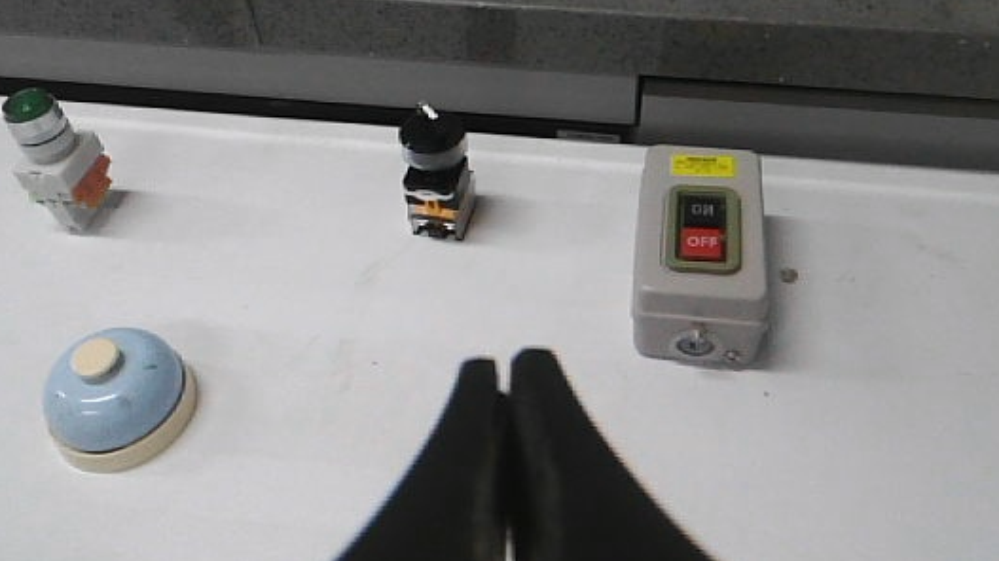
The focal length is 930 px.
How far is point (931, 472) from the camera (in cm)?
39.4
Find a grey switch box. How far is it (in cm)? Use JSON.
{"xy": [702, 258], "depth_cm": 41.9}
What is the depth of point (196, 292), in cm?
49.0
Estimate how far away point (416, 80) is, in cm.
56.7
